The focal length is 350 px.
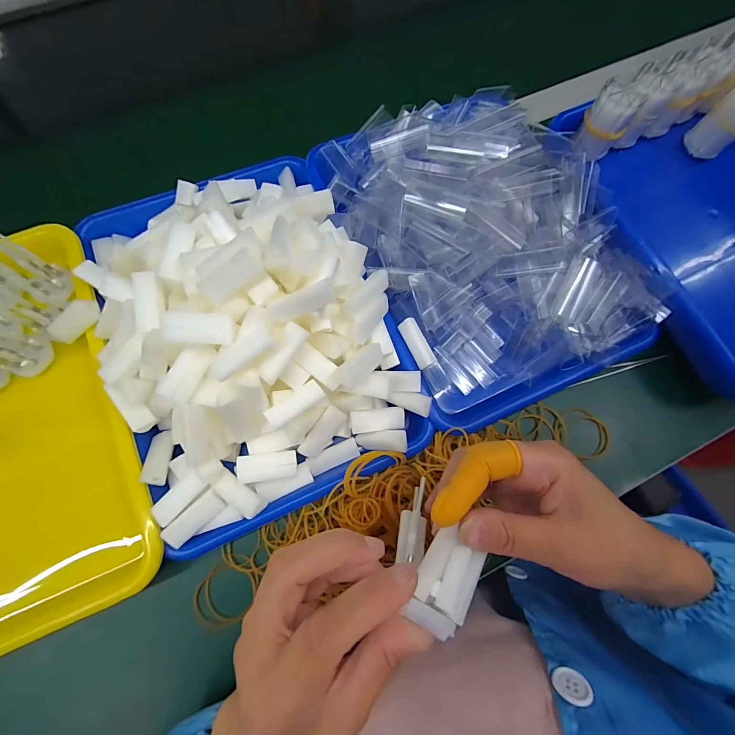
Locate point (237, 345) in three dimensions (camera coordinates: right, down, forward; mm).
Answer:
(-90, -15, 244)

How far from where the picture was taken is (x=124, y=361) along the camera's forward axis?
27.1 centimetres

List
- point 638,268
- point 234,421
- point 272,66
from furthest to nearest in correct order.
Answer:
1. point 272,66
2. point 638,268
3. point 234,421

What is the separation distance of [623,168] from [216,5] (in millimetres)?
1802

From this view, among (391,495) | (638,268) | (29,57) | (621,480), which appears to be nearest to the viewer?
(391,495)

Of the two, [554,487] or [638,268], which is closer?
[554,487]

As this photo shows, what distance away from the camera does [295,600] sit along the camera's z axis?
0.151 metres

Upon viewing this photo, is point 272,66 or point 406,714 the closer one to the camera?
point 406,714

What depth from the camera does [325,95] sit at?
1.714m

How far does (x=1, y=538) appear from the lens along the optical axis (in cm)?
35.5

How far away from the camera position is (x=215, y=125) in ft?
5.402

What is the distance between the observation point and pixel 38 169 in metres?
1.216

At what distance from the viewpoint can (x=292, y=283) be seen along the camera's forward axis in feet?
0.882

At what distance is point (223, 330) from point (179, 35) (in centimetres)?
187.2

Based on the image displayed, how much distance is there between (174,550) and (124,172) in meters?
1.732

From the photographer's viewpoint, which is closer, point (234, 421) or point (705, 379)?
point (234, 421)

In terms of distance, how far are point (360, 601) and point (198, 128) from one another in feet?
6.687

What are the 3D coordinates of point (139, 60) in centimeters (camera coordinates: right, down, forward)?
(-86.9, -117.3, 134.2)

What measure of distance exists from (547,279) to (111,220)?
420 millimetres

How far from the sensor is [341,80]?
1.679 meters

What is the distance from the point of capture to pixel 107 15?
1.199 m

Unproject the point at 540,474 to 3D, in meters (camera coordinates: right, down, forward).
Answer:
(0.092, 0.057, 0.188)

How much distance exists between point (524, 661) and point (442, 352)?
0.775 feet
